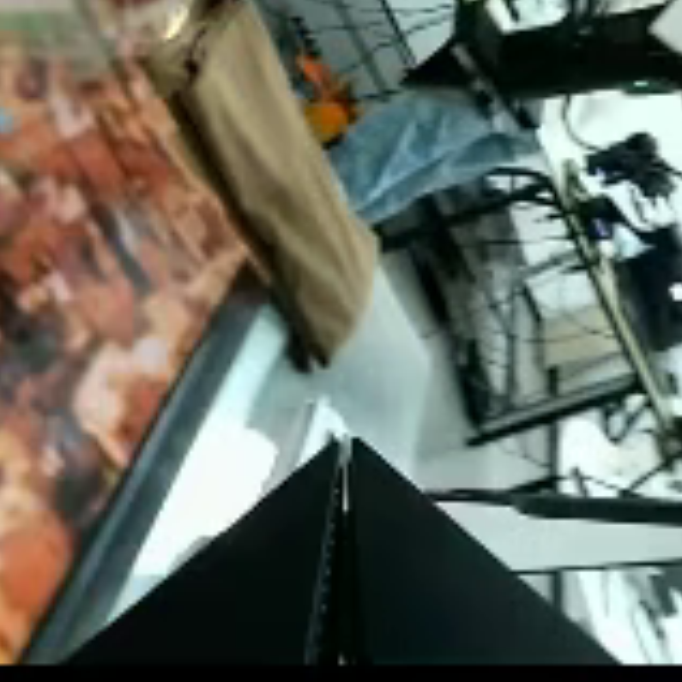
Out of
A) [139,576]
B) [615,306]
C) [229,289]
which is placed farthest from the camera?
[615,306]

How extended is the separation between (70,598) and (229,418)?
24.7 cm

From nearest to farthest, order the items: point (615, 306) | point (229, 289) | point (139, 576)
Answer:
point (139, 576) → point (229, 289) → point (615, 306)

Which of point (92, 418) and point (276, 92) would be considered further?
point (276, 92)

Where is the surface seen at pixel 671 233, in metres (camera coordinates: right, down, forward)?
(0.836, -0.272, 2.602)

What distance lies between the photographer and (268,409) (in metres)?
0.883

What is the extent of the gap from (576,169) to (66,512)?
268.8cm

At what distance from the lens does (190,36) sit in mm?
925

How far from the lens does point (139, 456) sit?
695mm

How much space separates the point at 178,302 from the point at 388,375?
407 millimetres

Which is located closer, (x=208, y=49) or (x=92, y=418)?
(x=92, y=418)

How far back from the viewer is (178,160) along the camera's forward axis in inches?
34.36

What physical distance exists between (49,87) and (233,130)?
22.0cm

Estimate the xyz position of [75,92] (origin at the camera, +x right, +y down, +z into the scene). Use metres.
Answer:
(-0.198, -0.185, 0.762)

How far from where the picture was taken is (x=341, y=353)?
3.474 feet

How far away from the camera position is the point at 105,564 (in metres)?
0.630

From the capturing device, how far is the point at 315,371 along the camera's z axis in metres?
0.988

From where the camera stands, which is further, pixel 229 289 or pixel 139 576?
pixel 229 289

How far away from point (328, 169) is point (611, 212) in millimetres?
1837

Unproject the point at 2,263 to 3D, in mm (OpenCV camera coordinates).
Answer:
(-206, -47, 624)

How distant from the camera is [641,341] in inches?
125.43

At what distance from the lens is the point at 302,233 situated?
98.5cm

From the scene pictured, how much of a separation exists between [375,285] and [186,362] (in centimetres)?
46.3
